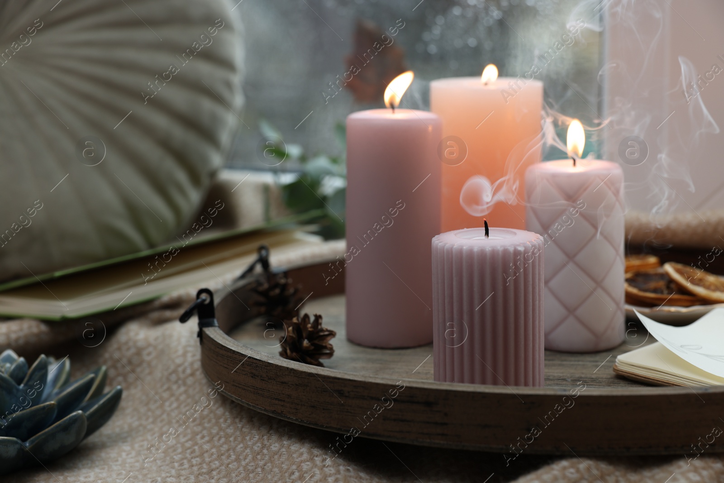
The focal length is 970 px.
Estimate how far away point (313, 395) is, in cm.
52.8
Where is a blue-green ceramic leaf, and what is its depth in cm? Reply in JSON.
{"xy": [59, 437], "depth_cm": 56.3}
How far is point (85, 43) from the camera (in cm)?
78.4
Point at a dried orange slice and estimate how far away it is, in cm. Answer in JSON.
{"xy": [657, 289], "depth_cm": 68.3}
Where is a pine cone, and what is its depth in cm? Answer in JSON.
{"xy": [307, 341], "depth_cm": 59.9}
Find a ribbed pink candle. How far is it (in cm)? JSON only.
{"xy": [488, 306], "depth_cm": 53.3}
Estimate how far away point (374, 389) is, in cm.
51.0
